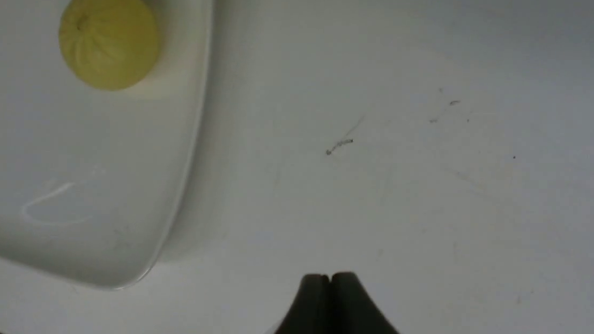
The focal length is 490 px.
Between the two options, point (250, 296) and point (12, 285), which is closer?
point (250, 296)

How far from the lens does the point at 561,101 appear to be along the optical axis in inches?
9.21

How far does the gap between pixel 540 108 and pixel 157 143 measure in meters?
0.21

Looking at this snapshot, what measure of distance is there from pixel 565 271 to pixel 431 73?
0.390 ft

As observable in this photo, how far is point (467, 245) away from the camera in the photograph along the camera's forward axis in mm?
248

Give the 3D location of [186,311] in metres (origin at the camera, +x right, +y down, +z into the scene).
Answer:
(-0.068, 0.089, 0.297)

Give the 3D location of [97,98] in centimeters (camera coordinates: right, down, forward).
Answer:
(-12.1, -4.1, 30.1)

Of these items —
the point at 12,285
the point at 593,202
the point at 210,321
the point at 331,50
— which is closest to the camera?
the point at 593,202

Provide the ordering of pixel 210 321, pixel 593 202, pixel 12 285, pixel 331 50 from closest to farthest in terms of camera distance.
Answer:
pixel 593 202, pixel 331 50, pixel 210 321, pixel 12 285

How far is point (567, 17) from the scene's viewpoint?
23.2 centimetres

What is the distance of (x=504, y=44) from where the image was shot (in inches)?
9.47

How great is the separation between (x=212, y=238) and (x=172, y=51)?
11.2 centimetres

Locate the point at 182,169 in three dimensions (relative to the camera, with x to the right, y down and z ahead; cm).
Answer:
(-6.7, 0.2, 28.6)

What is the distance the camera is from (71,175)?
309mm

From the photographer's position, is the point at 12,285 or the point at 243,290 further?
the point at 12,285

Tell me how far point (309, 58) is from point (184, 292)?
0.521ft

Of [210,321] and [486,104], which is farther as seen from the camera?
[210,321]

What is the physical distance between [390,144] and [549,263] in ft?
0.32

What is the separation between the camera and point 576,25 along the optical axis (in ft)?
0.76

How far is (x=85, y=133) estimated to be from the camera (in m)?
0.30

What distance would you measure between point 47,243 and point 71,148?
0.210ft

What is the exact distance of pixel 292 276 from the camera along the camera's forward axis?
0.28m

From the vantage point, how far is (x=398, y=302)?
259 millimetres
